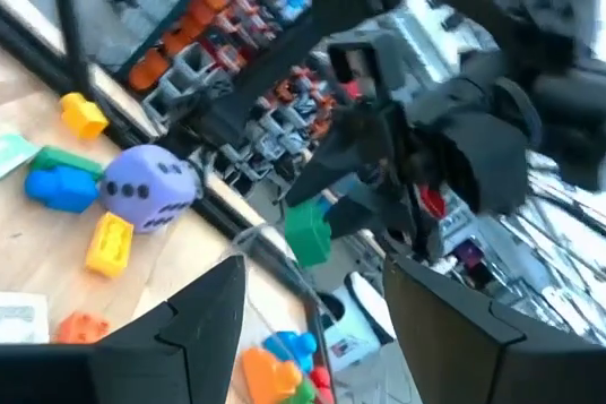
**Question:** Give the depth of the purple die at pixel x=148, y=182 relative to the camera.
(a) 19.6 centimetres
(b) 28.2 centimetres
(c) 40.3 centimetres
(d) 57.8 centimetres
**Answer:** (c) 40.3 centimetres

**Question:** Not the length, the width: how wide is the yellow brick at pixel x=109, y=252?
(a) 7.5 centimetres
(b) 15.4 centimetres
(c) 1.8 centimetres
(d) 3.6 centimetres
**Answer:** (d) 3.6 centimetres

**Question:** Not the pixel distance, the real one: how far is the purple die at pixel x=148, y=182 from the yellow brick at pixel x=109, y=252?
(a) 3.4 centimetres
(b) 8.8 centimetres
(c) 2.1 centimetres
(d) 5.4 centimetres
**Answer:** (b) 8.8 centimetres

